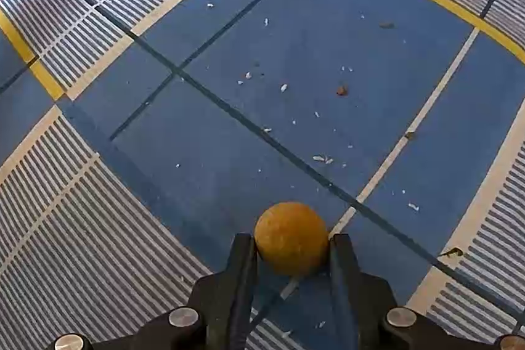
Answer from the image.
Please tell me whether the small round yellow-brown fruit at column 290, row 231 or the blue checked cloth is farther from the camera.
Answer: The blue checked cloth.
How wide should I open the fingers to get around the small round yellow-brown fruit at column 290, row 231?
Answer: 2.4 cm.
